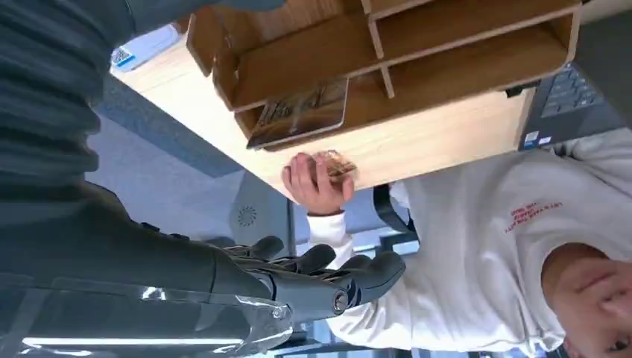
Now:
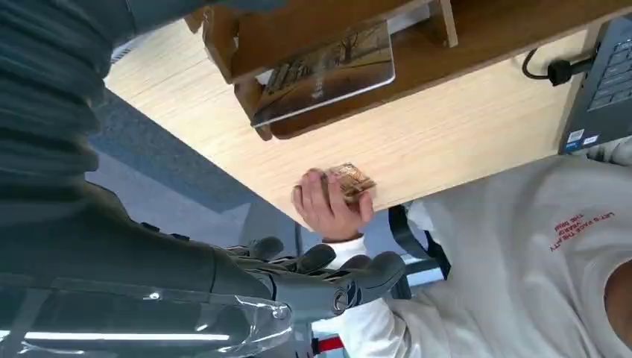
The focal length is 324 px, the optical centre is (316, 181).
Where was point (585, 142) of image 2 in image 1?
[540, 142]
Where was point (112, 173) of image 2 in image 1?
[111, 135]
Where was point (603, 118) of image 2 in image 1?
[553, 124]
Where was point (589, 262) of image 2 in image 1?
[535, 244]
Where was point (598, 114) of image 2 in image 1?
[549, 120]
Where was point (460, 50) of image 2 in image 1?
[398, 100]
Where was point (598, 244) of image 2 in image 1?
[545, 229]
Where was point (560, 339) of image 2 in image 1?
[502, 306]
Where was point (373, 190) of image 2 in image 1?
[354, 172]
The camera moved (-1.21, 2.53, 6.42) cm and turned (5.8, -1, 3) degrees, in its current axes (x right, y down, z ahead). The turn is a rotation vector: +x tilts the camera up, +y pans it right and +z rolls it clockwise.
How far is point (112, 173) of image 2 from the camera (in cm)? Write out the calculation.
Match in image 1: (111, 135)
Lens distortion: small
Corrected for the turn = (111, 135) rotated by (-5.8, 1, -3) degrees = (119, 179)
Parallax in x = 119 - 112 = 7 px, too small to triangulate
Depth: about 165.4 cm
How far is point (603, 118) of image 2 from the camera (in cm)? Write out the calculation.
Match in image 1: (553, 124)
Lens distortion: small
Corrected for the turn = (553, 124) rotated by (-5.8, 1, -3) degrees = (556, 144)
Parallax in x = 556 - 603 = -47 px
Pixels from centre = 556 - 316 = 240 px
Depth = (focal length * move right - pixels from centre * move ahead) / parallax = (324 * (-1.21) - 240 * 6.42) / (-47) = (-392.04 - 1540.8) / (-47) = -1932.84 / (-47) = 41.1 cm
